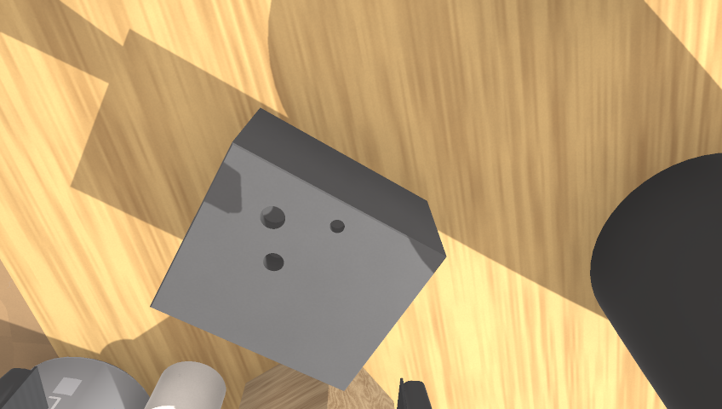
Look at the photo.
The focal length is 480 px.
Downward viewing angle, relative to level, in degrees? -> approx. 66°
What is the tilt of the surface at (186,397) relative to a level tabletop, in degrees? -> approx. 90°
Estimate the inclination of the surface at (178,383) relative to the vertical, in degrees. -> approx. 0°
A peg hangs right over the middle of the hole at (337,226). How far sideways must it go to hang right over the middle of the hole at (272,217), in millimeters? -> approx. 23 mm
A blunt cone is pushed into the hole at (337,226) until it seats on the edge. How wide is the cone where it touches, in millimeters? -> approx. 5 mm
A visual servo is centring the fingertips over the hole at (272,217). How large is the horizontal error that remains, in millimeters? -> approx. 24 mm
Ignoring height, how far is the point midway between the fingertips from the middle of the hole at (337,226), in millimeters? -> approx. 34 mm
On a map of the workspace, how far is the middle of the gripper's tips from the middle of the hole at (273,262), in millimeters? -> approx. 7 mm
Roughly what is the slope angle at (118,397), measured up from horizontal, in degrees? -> approx. 90°
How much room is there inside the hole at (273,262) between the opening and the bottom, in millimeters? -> approx. 10 mm
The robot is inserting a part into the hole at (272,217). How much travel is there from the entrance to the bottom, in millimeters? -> approx. 5 mm
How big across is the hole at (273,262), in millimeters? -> approx. 8 mm
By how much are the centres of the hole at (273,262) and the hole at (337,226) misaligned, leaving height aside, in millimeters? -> approx. 28 mm
